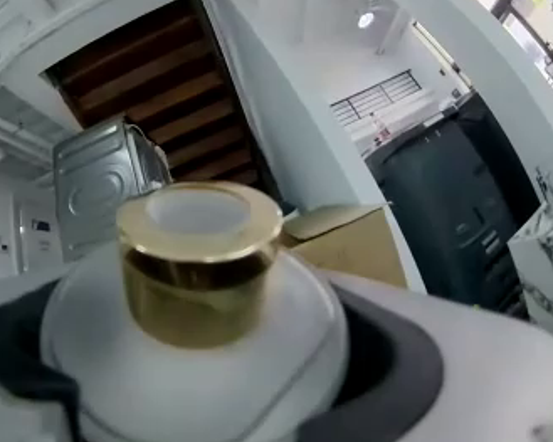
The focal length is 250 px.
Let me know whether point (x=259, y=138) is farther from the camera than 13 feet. no
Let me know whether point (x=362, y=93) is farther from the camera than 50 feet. no
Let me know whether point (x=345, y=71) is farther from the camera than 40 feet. no
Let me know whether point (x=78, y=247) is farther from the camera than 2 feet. yes
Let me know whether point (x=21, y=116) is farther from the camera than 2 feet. yes
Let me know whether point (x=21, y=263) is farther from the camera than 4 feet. yes
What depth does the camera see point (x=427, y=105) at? 22.1 feet
